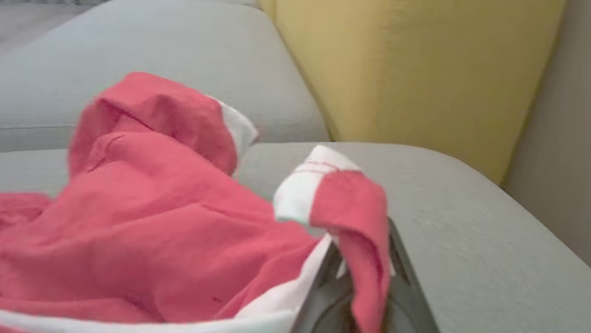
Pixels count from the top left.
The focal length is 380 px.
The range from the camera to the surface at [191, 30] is 38.2 in.
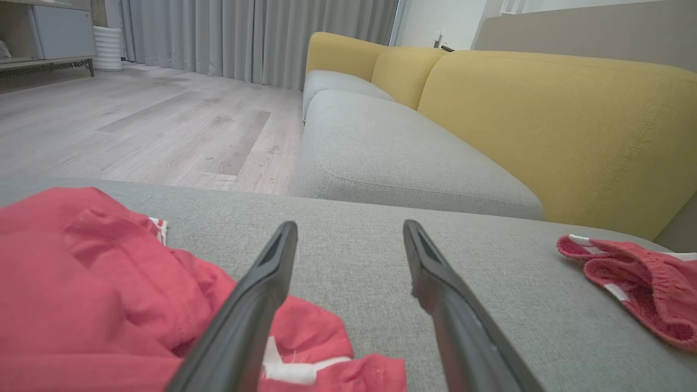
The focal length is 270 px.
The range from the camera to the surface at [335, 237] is 10.1 in.
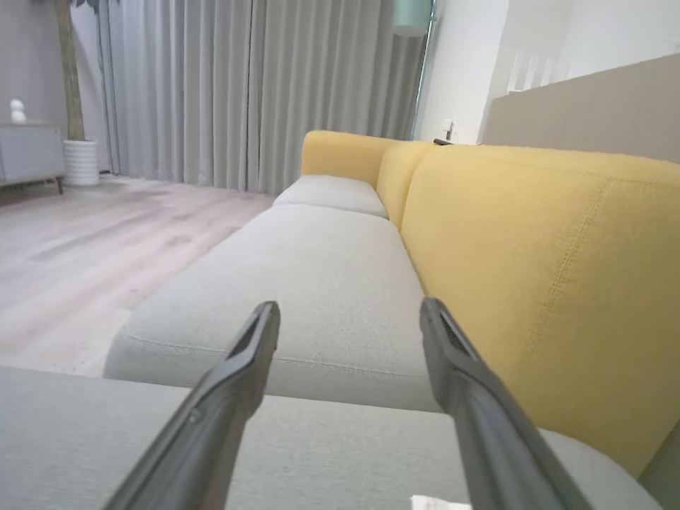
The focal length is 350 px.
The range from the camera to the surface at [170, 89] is 130.2 in.
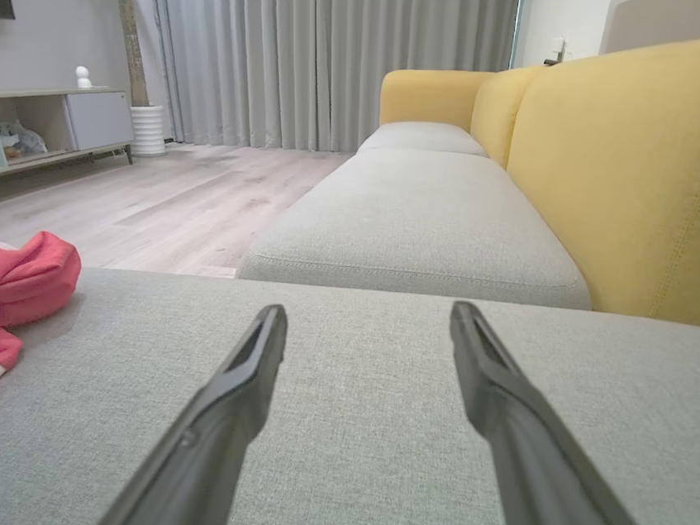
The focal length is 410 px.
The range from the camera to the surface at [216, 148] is 142.9 in.
